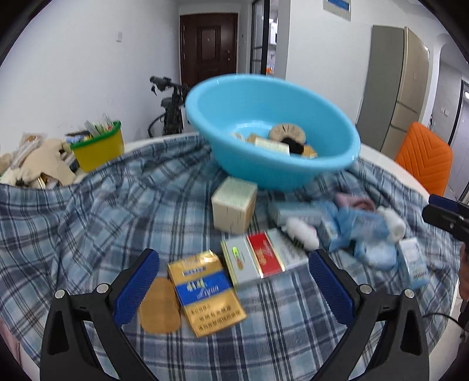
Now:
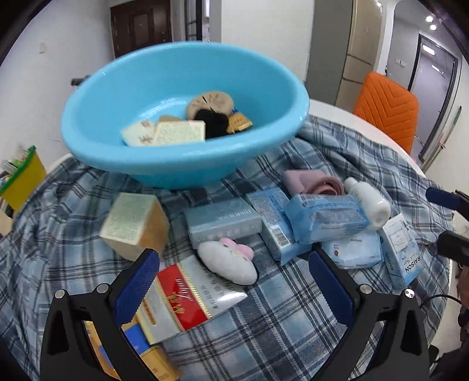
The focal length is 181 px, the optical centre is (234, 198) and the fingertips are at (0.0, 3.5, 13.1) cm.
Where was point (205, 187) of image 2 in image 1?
[282, 191]
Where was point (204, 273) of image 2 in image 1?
[282, 241]
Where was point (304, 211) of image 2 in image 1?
[349, 215]
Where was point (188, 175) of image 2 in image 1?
[275, 177]
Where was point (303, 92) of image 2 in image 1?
[357, 138]
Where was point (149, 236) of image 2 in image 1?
[249, 211]
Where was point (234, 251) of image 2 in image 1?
[307, 227]
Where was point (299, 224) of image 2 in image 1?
[345, 223]
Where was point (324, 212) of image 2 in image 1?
[361, 218]
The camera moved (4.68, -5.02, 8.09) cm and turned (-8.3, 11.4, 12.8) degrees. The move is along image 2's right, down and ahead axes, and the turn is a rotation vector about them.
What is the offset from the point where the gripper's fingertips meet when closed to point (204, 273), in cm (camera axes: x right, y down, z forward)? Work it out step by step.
Match in image 1: (282, 241)
Lens distortion: small
Corrected for the turn = (282, 241) rotated by (8.3, -11.4, -12.8) degrees = (250, 206)
Disparity in y = 206 - 273 = -67 px
Pixels from centre = 206 - 198 = 8 px
Depth = (focal length * move down - pixels from centre * move ahead) / disparity = (181 * (-5.02) - 8 * 8.09) / (-67) = (-908.62 - 64.72) / (-67) = -973.34 / (-67) = 14.5 cm
Right of the camera ≈ -2.6 cm
Down from the camera ≈ 6.5 cm
From the fingertips = (right, down, depth) - fingertips = (-2.6, 6.5, 14.5) - (0.0, 3.5, 13.1) = (-2.6, 3.0, 1.4) cm
Would closing now pinch that exact spot? no
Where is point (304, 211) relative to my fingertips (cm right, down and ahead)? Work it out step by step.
Match in image 1: (349, 215)
Lens distortion: large, but it has little effect on this depth
Corrected for the turn = (349, 215) rotated by (8.3, -11.4, -12.8) degrees = (302, 169)
Disparity in y = 169 - 211 = -42 px
Pixels from centre = 169 - 198 = -29 px
Depth = (focal length * move down - pixels from centre * move ahead) / disparity = (181 * (-5.02) - (-29) * 8.09) / (-42) = (-908.62 - (-234.61)) / (-42) = -674.01 / (-42) = 16.0 cm
Right of the camera ≈ 6.6 cm
Down from the camera ≈ 1.2 cm
From the fingertips = (right, down, depth) - fingertips = (6.6, 1.2, 16.0) - (0.0, 3.5, 13.1) = (6.6, -2.3, 2.9) cm
Would closing now pinch that exact spot? no
